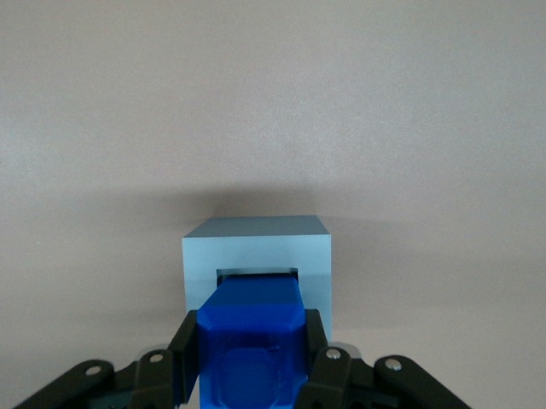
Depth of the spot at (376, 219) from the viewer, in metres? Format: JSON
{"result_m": 0.275}
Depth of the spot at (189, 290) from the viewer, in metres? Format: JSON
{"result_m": 0.201}
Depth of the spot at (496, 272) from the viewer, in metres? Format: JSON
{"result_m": 0.280}
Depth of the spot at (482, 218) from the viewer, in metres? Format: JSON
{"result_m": 0.275}
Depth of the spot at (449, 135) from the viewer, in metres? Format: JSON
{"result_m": 0.268}
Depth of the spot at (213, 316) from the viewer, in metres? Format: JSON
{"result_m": 0.139}
